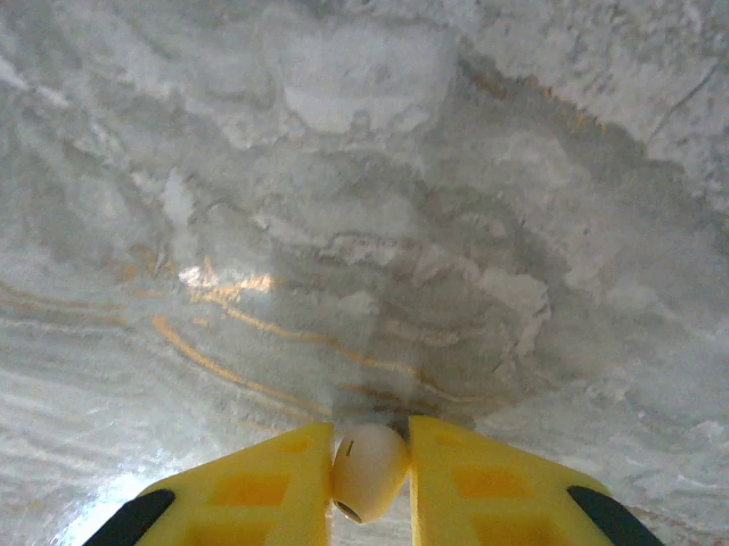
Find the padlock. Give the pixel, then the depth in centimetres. not in the image
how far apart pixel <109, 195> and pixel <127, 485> 8.3 cm
